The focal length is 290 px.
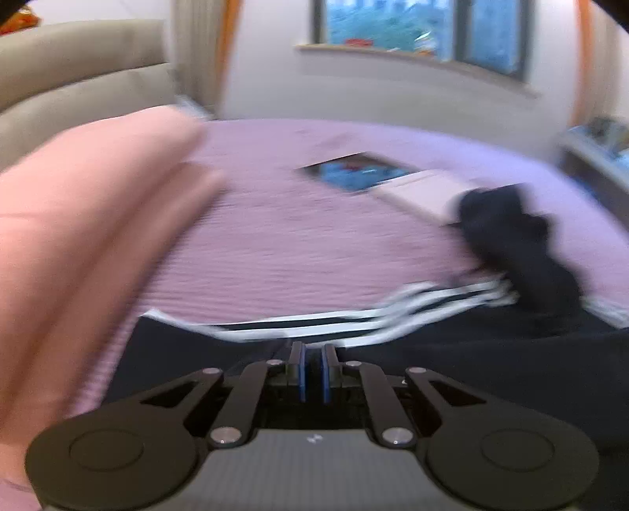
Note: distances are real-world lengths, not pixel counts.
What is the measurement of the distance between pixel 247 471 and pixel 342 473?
0.061 ft

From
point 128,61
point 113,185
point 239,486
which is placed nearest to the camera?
point 239,486

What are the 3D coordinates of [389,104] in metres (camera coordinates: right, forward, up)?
(0.400, 1.557, 1.052)

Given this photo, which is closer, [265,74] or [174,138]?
[174,138]

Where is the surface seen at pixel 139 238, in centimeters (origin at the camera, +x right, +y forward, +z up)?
(-24.5, 33.8, 5.1)

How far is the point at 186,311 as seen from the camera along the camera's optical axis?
30.6 cm

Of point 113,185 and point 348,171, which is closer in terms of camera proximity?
point 113,185

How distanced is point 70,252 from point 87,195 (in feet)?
0.219

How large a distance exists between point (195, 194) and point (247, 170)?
20.4cm

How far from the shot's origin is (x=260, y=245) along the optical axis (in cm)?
40.9

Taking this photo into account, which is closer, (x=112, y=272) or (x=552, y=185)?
(x=112, y=272)

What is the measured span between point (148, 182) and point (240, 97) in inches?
62.85

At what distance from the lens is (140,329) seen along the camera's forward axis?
0.263m

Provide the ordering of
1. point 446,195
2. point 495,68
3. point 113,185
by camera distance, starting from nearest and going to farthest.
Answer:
point 113,185
point 446,195
point 495,68

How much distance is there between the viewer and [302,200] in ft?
1.722

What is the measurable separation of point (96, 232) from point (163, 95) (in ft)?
4.135

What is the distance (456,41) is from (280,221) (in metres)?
1.943

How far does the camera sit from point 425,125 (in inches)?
63.25

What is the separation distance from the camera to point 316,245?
1.371ft

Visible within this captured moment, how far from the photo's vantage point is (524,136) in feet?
5.051

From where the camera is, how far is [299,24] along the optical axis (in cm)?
129.6

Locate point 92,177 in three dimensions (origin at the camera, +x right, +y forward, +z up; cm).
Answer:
(-26.5, 24.9, 11.4)

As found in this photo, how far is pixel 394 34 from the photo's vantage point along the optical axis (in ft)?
4.445
